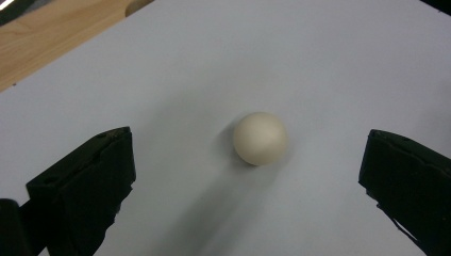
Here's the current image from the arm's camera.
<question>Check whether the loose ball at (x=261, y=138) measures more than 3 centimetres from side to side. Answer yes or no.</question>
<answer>Yes.</answer>
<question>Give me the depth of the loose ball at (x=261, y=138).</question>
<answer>6.2 inches.</answer>
